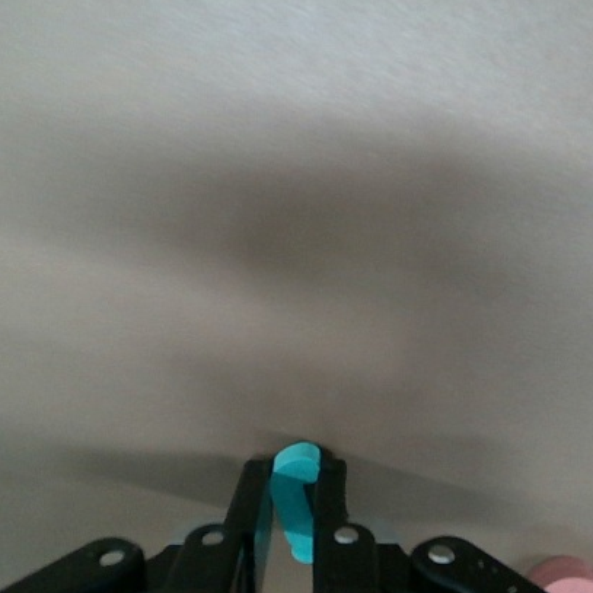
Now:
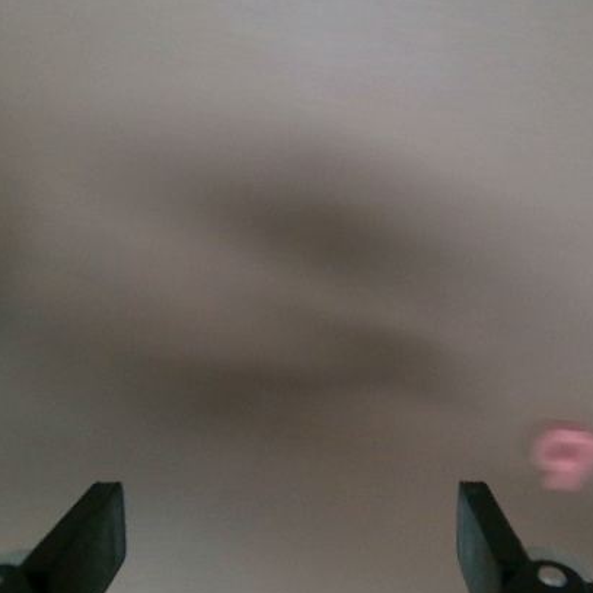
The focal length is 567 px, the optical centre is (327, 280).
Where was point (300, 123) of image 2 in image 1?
[52, 117]
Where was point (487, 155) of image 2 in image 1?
[387, 140]
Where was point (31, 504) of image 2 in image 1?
out of view
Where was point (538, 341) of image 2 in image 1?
[518, 446]
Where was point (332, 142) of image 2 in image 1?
[113, 144]
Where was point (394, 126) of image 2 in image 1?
[213, 105]
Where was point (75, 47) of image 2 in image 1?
out of view
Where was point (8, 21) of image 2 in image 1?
out of view
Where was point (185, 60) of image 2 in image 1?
out of view
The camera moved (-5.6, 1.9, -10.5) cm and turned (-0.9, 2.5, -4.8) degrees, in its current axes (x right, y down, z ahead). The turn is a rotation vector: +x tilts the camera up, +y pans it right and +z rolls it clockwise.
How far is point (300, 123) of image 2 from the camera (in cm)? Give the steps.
Same point in image 1: (52, 117)
Lens distortion: small
Corrected for the turn = (52, 117) rotated by (0.9, -2.5, 4.8) degrees = (35, 79)
Disparity in x = 35 - 300 = -265 px
Pixels from centre = 35 - 327 = -292 px
Depth = (focal length · move right - pixels from centre · move ahead) / disparity = (567 · (-5.6) - (-292) · (-10.5)) / (-265) = (-3175.2 - 3066) / (-265) = -6241.2 / (-265) = 23.6 cm
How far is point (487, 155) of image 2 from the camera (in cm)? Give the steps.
Same point in image 1: (387, 140)
Lens distortion: small
Corrected for the turn = (387, 140) rotated by (0.9, -2.5, 4.8) degrees = (374, 136)
Disparity in x = 374 - 487 = -113 px
Pixels from centre = 374 - 327 = 47 px
Depth = (focal length · move right - pixels from centre · move ahead) / disparity = (567 · (-5.6) - 47 · (-10.5)) / (-113) = (-3175.2 - (-493.5)) / (-113) = -2681.7 / (-113) = 23.7 cm
